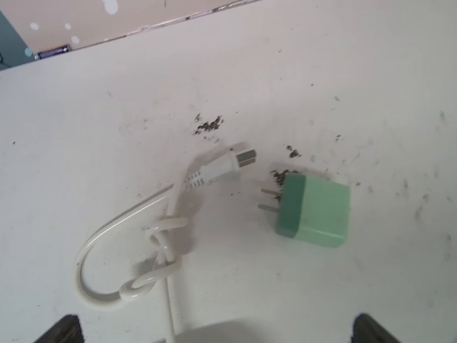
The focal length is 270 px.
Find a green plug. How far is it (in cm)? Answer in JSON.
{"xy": [313, 211], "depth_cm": 18.9}
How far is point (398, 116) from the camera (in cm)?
23.9
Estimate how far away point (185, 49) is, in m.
0.30
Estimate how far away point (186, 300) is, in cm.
20.0
